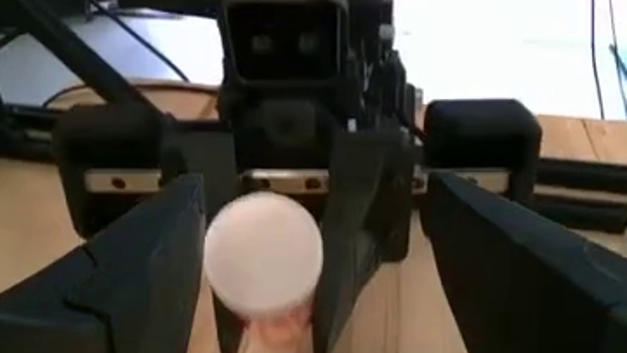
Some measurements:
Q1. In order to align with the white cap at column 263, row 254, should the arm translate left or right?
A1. Left

